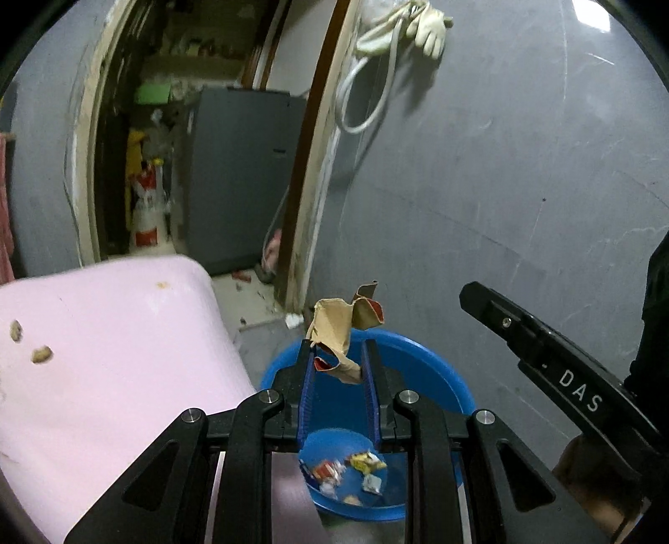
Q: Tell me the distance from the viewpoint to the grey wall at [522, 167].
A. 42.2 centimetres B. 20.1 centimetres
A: A
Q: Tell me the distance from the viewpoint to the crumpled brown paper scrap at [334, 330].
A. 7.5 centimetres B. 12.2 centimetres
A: B
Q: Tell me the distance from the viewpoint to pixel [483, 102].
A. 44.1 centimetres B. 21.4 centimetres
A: A
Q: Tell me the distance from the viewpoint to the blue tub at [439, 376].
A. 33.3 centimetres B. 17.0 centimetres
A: A
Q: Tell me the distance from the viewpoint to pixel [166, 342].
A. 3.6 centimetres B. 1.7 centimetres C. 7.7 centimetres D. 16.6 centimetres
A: D
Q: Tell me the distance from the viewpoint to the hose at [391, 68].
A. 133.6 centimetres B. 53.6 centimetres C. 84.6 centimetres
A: B
